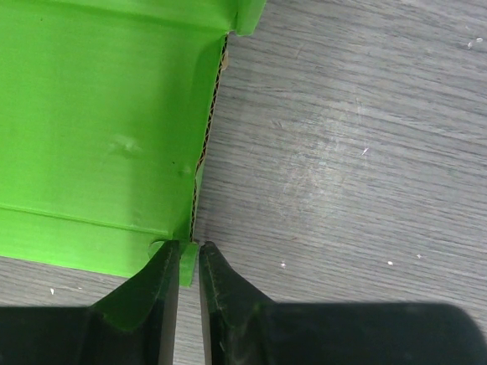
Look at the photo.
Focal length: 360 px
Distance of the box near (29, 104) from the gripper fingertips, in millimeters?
82 mm
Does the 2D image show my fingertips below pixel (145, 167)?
yes
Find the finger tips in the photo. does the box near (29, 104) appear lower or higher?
higher
